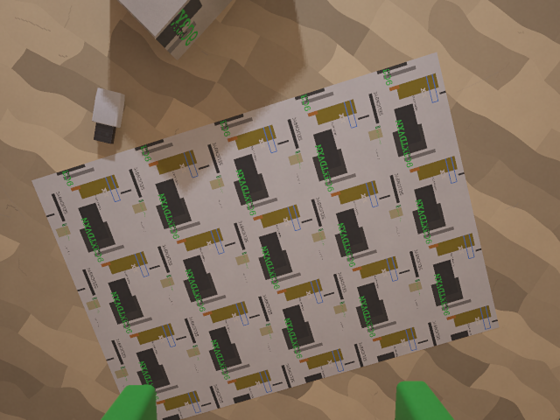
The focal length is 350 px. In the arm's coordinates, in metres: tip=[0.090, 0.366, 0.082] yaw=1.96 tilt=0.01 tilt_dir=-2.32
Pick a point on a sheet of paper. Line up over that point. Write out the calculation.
Sheet of paper: pixel (277, 242)
Going straight down, the gripper lands at: (276, 253)
Offset right in the picture ≈ 0.002 m
Offset up in the picture ≈ 0.009 m
Picture right, in the arm's axes = (cos(yaw), sin(yaw)) = (cos(1.96), sin(1.96)) = (-0.379, 0.925)
Picture up, in the arm's axes = (-sin(yaw), cos(yaw)) = (-0.925, -0.379)
Move = offset right × picture right + offset up × picture up = 0.002 × (-0.379, 0.925) + 0.009 × (-0.925, -0.379) = (-0.009, -0.002) m
New position = tip + move = (0.090, 0.366) + (-0.009, -0.002) = (0.081, 0.364) m
Length of the move = √((-0.009)² + (-0.002)²) = 0.009 m
Lined up to begin with (within 0.02 m)? 0.009 < 0.02, so yes
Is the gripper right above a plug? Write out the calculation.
Plug: pixel (108, 115)
Going straight down, the gripper lands at: (276, 253)
Offset right in the picture ≈ -0.113 m
Offset up in the picture ≈ 0.099 m
Picture right, in the arm's axes = (cos(yaw), sin(yaw)) = (cos(1.96), sin(1.96)) = (-0.379, 0.925)
Picture up, in the arm's axes = (-sin(yaw), cos(yaw)) = (-0.925, -0.379)
Move = offset right × picture right + offset up × picture up = -0.113 × (-0.379, 0.925) + 0.099 × (-0.925, -0.379) = (-0.049, -0.142) m
New position = tip + move = (0.090, 0.366) + (-0.049, -0.142) = (0.041, 0.224) m
Length of the move = √((-0.049)² + (-0.142)²) = 0.150 m
Lined up (within 0.02 m)? 0.150 ≥ 0.02, so no
